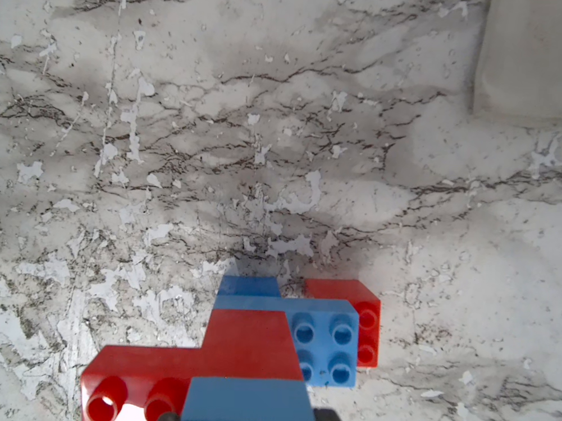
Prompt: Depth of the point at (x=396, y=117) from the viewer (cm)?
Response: 22.1

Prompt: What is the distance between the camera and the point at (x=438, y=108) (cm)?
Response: 22.3

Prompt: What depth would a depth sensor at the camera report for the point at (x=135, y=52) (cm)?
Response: 20.6

